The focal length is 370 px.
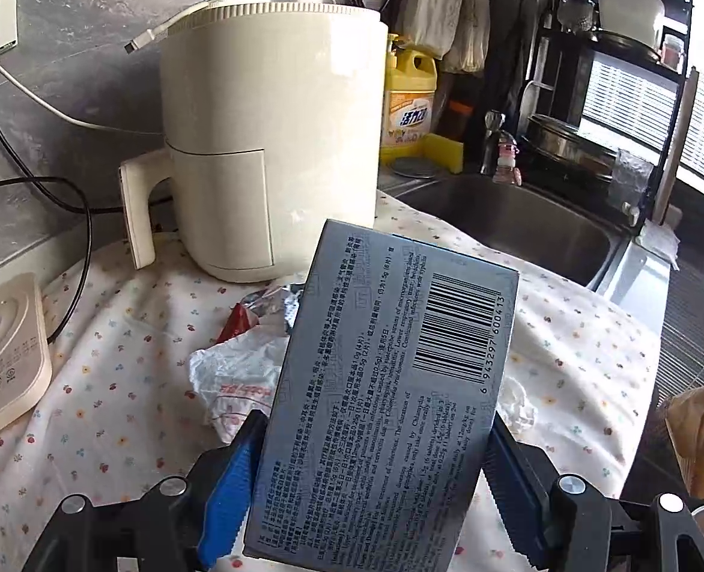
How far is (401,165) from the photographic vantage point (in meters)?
0.63

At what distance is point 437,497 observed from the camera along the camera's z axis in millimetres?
91

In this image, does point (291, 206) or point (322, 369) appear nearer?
point (322, 369)

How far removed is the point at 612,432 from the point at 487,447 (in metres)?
0.21

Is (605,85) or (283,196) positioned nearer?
(283,196)

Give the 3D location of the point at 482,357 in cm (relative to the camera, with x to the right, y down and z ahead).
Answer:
(3.8, 2.0, 10.2)

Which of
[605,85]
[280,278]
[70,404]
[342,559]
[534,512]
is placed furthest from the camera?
[605,85]

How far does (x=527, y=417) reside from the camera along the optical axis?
22.6 cm

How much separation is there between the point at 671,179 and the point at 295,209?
1.973 feet

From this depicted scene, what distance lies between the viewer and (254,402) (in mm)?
196

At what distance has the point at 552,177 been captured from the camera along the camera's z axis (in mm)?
618

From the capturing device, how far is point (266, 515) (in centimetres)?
9.0

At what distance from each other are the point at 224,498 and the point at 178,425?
0.17 metres

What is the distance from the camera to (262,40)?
22.0cm

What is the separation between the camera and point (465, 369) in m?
0.10

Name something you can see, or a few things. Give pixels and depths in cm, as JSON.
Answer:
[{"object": "cream air fryer", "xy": [263, 138], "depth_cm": 26.7}, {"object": "grey cardboard box", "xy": [388, 397], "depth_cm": 9.8}, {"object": "white plastic bag", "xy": [232, 372], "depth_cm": 21.6}, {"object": "flowered cloth", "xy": [118, 368], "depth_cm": 26.1}]

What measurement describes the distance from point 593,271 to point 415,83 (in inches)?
17.26

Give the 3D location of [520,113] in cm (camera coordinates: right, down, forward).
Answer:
(34.3, -36.9, 65.5)
